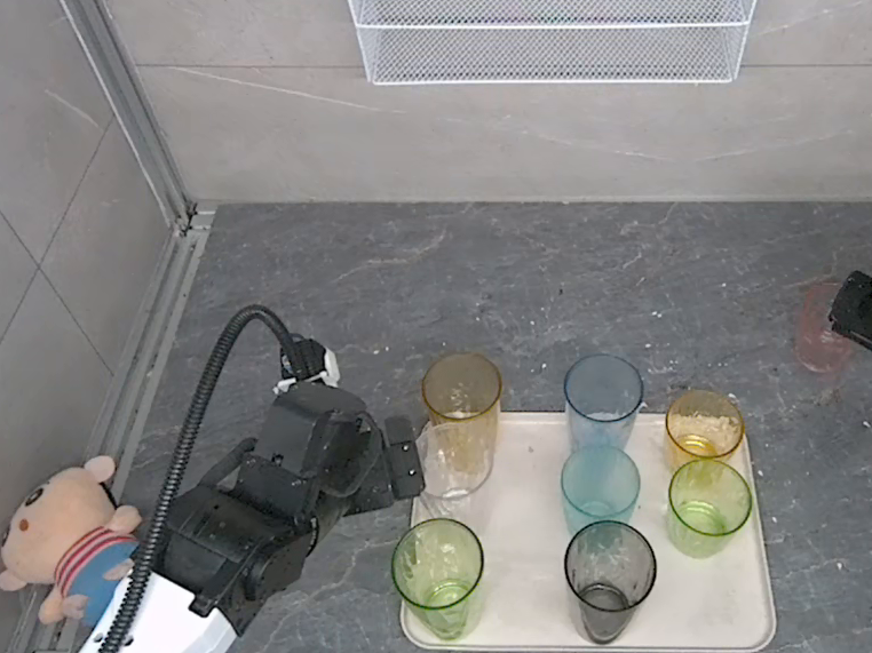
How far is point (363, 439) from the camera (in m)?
0.676
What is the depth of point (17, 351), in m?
0.865
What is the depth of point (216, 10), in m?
1.028
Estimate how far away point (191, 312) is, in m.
1.119
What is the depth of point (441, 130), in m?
1.182
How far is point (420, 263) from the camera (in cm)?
116.9
